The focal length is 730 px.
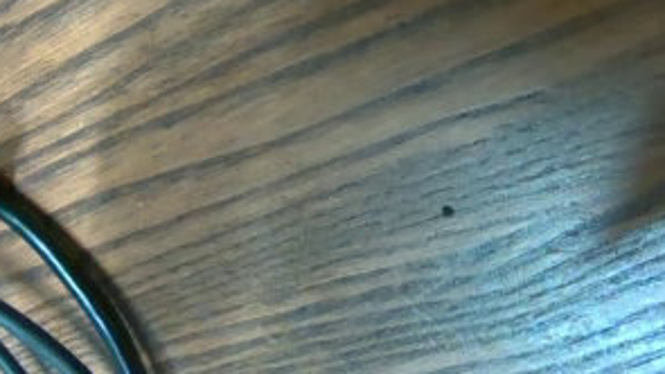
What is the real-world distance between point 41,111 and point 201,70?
3.3 cm

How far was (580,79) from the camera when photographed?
0.107 metres

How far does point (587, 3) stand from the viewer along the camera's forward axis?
0.102m

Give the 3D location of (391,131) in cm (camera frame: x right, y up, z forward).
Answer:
(0.9, 0.9, 11.7)

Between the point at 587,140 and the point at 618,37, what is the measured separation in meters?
0.016

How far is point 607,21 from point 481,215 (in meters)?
0.036

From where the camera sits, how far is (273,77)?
11.8 centimetres

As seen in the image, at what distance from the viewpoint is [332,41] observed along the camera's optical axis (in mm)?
113

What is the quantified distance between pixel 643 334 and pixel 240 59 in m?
0.080

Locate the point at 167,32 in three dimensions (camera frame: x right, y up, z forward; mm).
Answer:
(-27, 25, 118)

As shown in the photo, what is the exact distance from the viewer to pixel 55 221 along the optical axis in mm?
142

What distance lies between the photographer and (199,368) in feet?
0.496

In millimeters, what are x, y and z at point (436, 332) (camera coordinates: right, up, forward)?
(18, -26, 134)

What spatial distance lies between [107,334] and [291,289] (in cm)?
4.0

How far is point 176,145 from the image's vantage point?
127mm

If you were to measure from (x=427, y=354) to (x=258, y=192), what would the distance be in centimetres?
4.3

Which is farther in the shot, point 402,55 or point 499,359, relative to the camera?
point 499,359

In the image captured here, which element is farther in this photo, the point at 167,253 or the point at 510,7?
the point at 167,253

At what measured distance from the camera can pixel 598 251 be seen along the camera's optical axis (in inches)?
4.70

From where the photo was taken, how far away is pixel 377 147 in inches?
4.69
